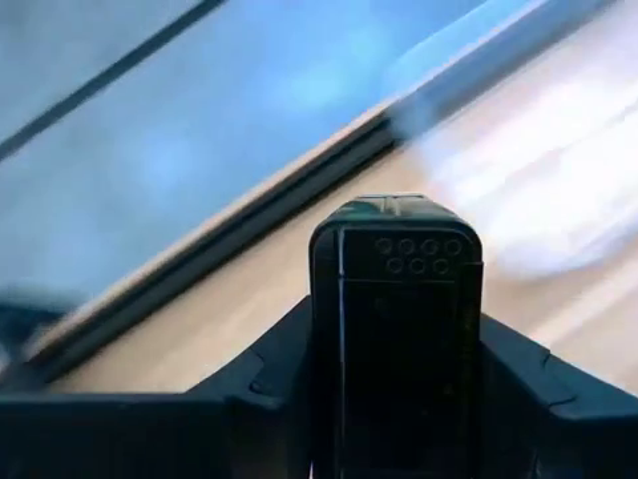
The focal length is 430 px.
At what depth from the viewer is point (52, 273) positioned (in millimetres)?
1239

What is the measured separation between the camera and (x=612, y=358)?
0.766 feet

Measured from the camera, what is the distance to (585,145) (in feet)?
0.88

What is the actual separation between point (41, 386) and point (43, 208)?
124.3cm

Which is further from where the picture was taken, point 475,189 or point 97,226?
point 97,226

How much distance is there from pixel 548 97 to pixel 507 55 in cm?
4.0

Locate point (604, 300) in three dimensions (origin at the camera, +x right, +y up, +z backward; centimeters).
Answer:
(16.5, -3.5, -24.3)

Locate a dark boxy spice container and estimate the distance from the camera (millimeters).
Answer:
[396, 349], 76 millimeters

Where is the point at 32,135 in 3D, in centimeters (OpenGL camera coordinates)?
(-92.6, 33.7, -141.0)

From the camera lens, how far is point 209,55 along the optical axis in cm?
135.3

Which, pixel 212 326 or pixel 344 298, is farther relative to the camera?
pixel 212 326

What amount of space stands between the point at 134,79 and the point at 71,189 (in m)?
0.40

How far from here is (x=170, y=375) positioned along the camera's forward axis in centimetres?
28.5

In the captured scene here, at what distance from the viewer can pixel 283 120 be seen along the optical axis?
1.24m

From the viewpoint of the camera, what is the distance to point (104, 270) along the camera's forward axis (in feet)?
3.95

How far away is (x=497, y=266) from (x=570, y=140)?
96 millimetres

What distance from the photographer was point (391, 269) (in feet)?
0.25

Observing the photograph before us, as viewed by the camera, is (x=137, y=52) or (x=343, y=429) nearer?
(x=343, y=429)
